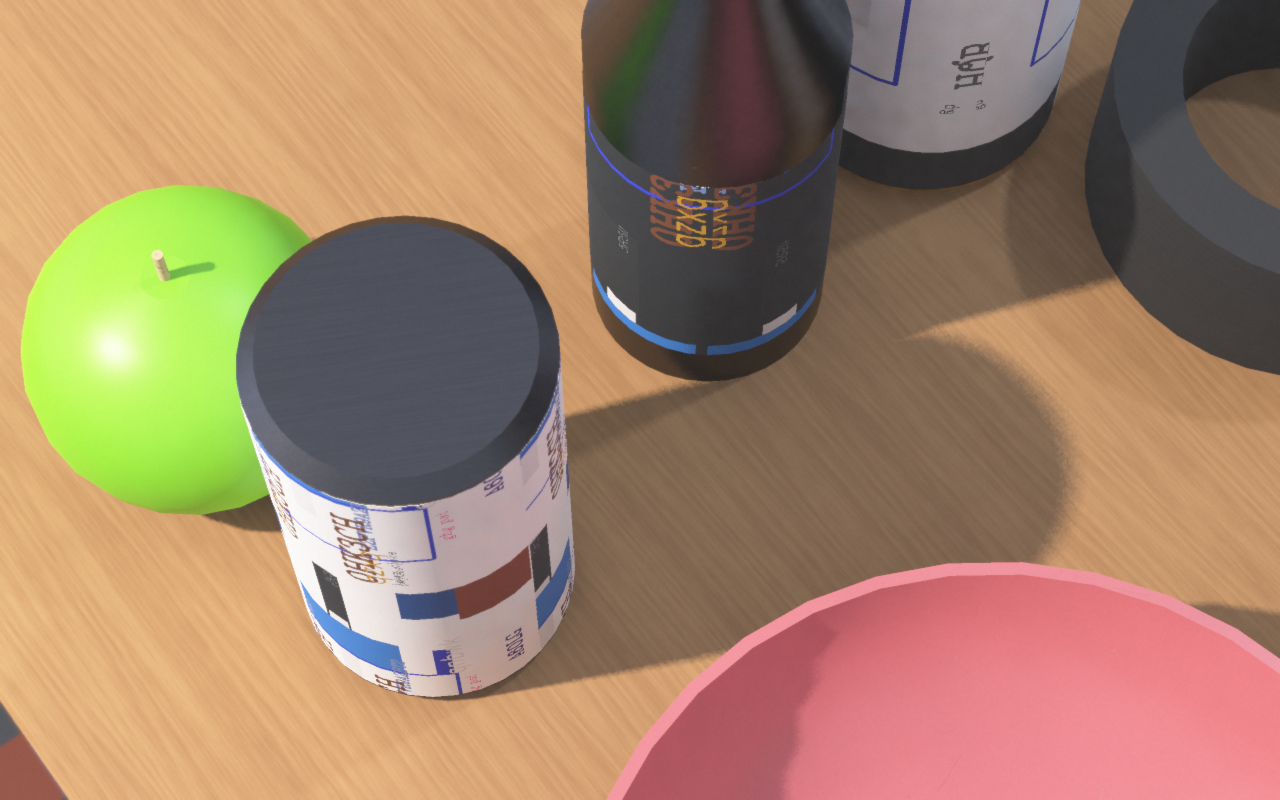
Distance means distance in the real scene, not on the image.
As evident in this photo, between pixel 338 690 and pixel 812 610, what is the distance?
12.1 centimetres

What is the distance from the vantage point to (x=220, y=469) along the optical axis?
0.60 m

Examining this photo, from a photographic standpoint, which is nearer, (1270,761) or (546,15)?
(1270,761)

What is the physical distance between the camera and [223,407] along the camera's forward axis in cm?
58.9

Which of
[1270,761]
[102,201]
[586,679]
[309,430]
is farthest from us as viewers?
[102,201]

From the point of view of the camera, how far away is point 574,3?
0.71m

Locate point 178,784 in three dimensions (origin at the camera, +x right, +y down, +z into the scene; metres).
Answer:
(-0.109, 0.090, 0.613)

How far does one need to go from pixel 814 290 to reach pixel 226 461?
0.502ft

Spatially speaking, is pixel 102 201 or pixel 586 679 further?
pixel 102 201

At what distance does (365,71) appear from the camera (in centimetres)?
70.0

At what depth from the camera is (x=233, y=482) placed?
0.60 m

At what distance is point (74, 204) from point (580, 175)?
0.435ft

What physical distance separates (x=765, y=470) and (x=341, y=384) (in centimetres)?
15.6

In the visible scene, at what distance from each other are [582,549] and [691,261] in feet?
0.27

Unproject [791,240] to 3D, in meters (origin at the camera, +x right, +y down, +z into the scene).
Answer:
(0.035, -0.037, 0.606)

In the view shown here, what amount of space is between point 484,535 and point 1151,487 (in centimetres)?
19.0

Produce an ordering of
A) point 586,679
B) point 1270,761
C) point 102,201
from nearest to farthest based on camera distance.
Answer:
point 1270,761
point 586,679
point 102,201

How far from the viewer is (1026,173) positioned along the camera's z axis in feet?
2.25

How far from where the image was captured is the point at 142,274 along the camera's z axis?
0.59 m

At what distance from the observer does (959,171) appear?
671mm

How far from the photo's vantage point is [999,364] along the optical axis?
66.1 cm

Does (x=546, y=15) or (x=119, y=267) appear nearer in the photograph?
(x=119, y=267)

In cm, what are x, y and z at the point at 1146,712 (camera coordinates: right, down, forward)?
(11.6, 7.1, 59.6)
